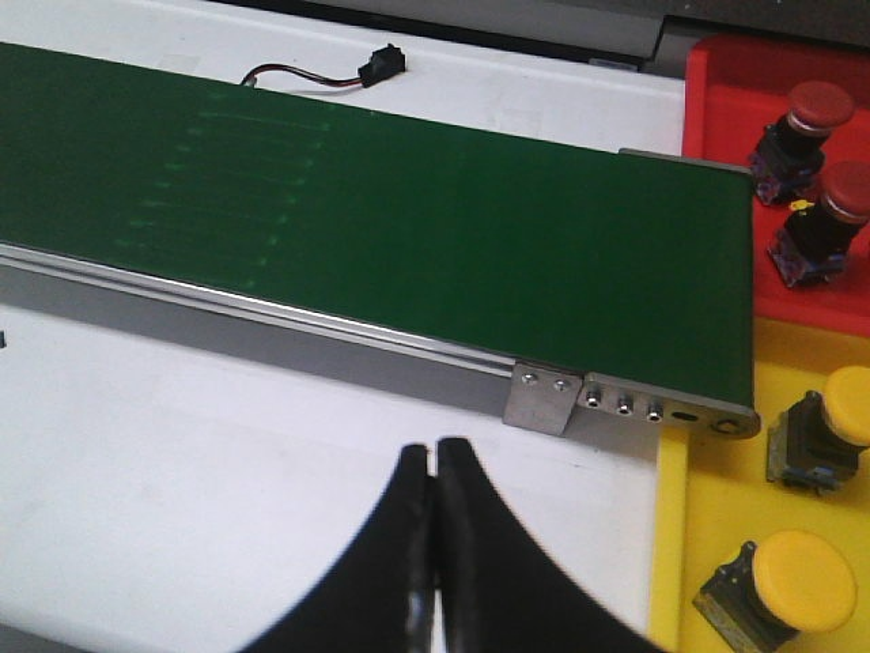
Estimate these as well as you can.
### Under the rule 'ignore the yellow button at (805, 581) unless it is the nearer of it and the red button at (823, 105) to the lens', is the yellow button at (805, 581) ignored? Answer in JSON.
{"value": "no"}

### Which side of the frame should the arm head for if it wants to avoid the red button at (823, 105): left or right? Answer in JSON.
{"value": "left"}

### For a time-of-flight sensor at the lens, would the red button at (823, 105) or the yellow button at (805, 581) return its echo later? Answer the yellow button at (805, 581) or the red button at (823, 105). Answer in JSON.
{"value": "the red button"}

